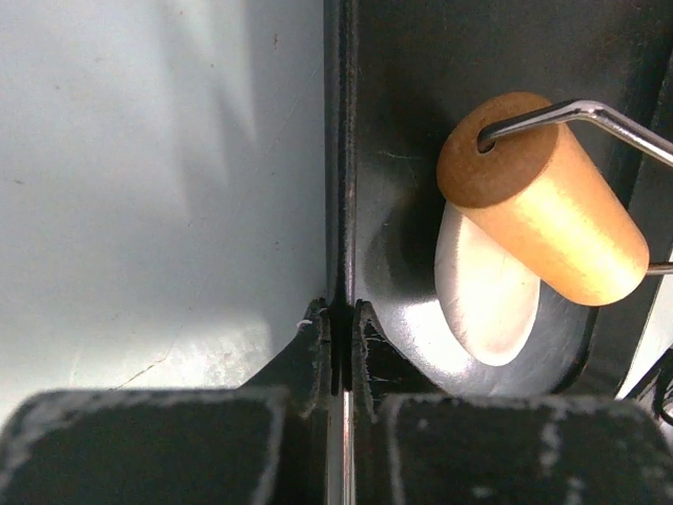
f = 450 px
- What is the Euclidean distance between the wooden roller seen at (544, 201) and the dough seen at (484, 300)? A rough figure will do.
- 5 cm
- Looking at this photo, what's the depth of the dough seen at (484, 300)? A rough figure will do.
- 17 cm
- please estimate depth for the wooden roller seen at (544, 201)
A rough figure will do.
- 13 cm
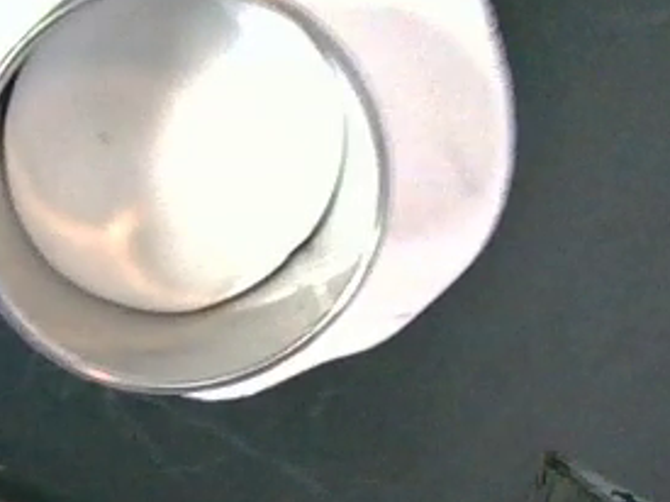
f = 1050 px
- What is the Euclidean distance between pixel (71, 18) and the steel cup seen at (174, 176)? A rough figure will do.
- 3 cm
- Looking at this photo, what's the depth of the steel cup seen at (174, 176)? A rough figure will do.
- 20 cm
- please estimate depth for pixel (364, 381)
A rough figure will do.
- 23 cm
